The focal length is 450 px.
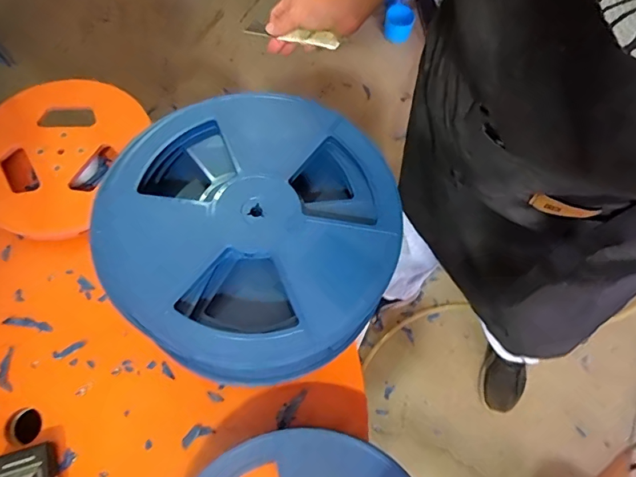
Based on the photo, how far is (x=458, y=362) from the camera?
3.585 ft

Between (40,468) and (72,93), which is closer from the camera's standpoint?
(40,468)

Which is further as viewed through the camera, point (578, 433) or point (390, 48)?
point (390, 48)

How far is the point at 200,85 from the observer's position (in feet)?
4.512

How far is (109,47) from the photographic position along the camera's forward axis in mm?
1369

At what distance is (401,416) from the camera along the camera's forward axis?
3.446ft

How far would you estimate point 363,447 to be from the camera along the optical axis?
534mm

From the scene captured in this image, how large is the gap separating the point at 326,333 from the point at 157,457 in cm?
29.2

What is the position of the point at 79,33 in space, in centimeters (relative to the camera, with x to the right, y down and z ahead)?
(-72.2, -62.0, 137.0)

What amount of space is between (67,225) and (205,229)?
290mm

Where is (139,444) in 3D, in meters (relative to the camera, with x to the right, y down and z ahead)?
(-0.225, 0.259, 0.570)

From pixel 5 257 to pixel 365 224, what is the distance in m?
0.528

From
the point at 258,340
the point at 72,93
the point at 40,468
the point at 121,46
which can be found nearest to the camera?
the point at 258,340

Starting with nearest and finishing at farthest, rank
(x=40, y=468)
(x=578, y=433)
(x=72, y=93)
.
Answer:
(x=40, y=468)
(x=72, y=93)
(x=578, y=433)

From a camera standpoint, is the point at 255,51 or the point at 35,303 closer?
the point at 35,303

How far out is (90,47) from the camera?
137.5 cm

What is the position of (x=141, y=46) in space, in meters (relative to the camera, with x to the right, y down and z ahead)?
(-0.535, -0.584, 1.378)

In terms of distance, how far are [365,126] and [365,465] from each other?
3.361 feet

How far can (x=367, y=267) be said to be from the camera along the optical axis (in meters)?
0.492

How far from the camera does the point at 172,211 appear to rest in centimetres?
50.3

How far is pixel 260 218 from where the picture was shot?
0.501 metres

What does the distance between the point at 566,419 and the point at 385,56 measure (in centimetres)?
110.2

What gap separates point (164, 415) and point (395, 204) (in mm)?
399
